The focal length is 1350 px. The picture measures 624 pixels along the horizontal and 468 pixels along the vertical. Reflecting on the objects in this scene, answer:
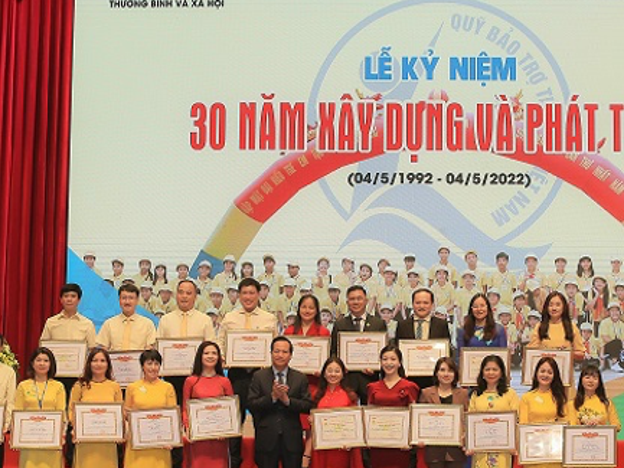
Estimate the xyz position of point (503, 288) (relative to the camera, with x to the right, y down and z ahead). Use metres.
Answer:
(1.55, 0.44, 10.87)

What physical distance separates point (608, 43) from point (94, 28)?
168 inches

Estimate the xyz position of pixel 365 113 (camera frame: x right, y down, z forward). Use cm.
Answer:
(44, -100, 1112)

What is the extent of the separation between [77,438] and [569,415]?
3.27 m

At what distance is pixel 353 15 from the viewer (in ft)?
36.8

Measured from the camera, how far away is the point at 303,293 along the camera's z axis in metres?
10.9

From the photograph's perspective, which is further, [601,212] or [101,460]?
[601,212]

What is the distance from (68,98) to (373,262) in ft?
9.41

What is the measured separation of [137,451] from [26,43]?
3.97 metres

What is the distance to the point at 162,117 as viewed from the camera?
11161mm

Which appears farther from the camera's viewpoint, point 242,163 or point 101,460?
point 242,163

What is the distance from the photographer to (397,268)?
35.9ft

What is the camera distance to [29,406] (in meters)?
9.14

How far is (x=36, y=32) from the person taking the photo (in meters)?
11.3

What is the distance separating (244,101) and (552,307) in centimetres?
324

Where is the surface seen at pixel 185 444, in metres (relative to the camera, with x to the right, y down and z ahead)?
(-0.86, 1.44, 9.19)

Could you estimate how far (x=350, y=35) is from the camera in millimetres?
11191

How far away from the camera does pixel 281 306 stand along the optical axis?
35.8 ft

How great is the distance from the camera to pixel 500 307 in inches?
427

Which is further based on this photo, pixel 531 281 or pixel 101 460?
pixel 531 281

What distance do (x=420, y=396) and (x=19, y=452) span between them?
2.88m
